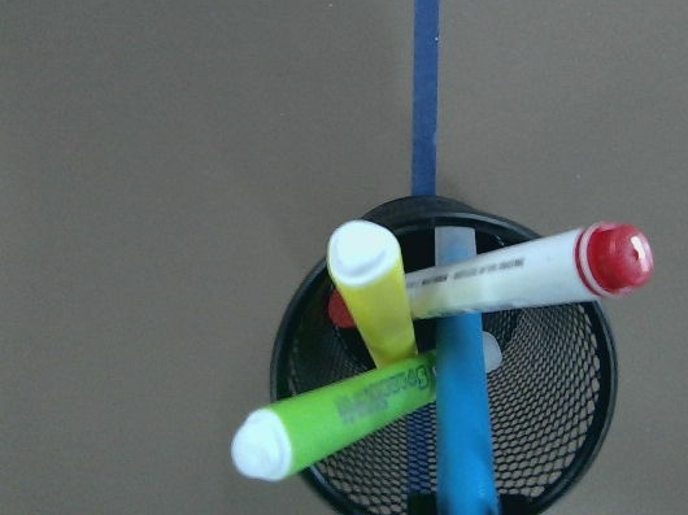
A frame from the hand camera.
Q: Need to know the nearer one: the yellow pen at (370, 288) or the cup.
A: The yellow pen is the nearer one.
Q: Estimate how far from the lens the blue pen at (460, 426) is.
A: That's 155 mm.
Q: Planning a pinch grasp on the light green pen at (340, 411): how wide is it?
A: About 14 mm.
